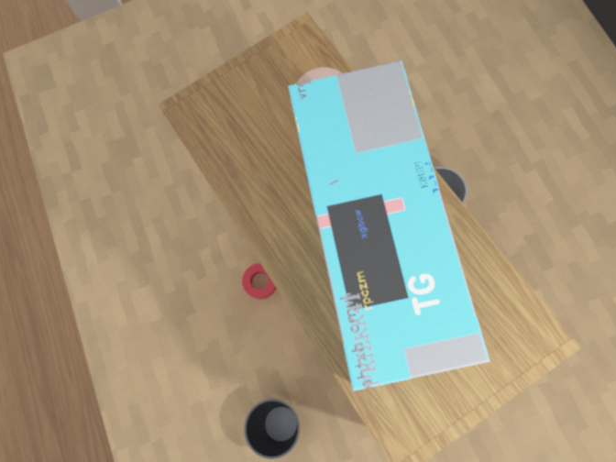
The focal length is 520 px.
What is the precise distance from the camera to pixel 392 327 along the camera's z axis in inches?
9.47

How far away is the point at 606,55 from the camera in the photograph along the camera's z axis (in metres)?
0.98

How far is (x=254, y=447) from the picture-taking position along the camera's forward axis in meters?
0.77

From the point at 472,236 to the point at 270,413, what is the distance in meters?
0.53

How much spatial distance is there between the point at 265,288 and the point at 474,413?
520 mm

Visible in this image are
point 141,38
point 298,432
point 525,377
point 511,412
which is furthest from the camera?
point 141,38

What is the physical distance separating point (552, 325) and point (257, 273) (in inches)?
22.31

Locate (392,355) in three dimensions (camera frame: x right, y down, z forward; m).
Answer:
(0.039, 0.057, 0.237)

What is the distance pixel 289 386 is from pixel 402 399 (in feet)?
1.51

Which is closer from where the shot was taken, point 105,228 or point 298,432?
point 298,432

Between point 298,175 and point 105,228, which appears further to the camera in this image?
point 105,228

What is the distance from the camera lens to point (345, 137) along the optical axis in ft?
0.89

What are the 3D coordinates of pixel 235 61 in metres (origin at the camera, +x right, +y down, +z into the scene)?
(-0.077, -0.180, 0.553)

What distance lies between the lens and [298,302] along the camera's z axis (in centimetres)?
47.5

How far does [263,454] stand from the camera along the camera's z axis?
0.76 meters

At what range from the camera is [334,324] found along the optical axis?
465mm

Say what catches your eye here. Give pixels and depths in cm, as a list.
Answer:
- box (384, 228): 25.4 cm
- cup (271, 429): 85.1 cm

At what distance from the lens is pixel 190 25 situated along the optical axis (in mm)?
1097
